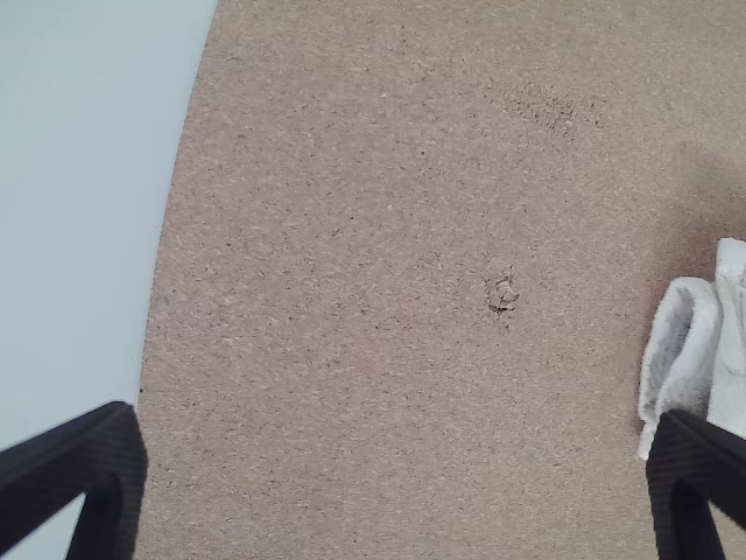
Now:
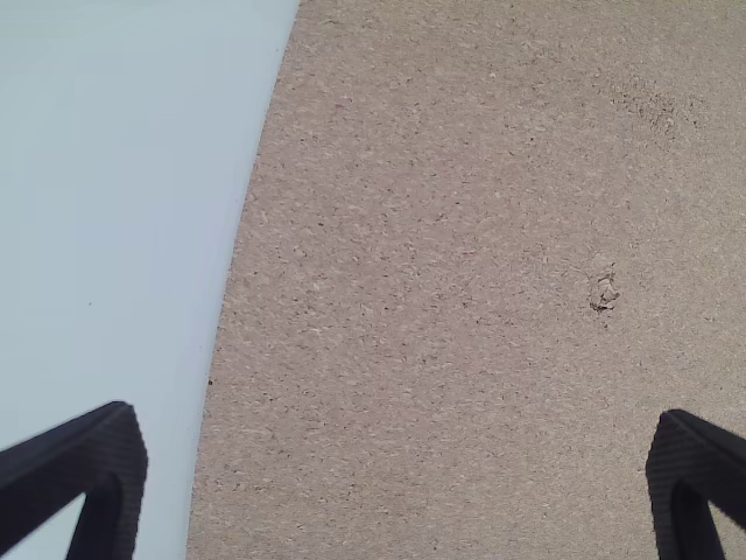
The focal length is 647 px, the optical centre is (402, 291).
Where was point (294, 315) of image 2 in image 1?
[209, 327]
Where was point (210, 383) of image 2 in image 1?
[141, 390]
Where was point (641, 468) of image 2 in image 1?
[558, 464]
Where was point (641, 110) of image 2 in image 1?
[537, 115]
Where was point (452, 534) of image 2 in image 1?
[371, 527]
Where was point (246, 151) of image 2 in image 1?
[161, 182]
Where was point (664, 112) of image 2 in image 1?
[562, 115]
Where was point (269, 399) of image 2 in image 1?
[192, 404]
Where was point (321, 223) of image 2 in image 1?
[228, 243]
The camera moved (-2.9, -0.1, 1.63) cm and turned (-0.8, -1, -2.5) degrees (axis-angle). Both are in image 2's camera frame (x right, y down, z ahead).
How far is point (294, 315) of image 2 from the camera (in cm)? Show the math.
In image 1: (209, 327)
Lens distortion: too large to triangulate
Depth ~ 19.2 cm
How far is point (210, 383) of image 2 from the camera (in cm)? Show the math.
In image 1: (141, 390)
Lens distortion: too large to triangulate
Depth ~ 18.9 cm
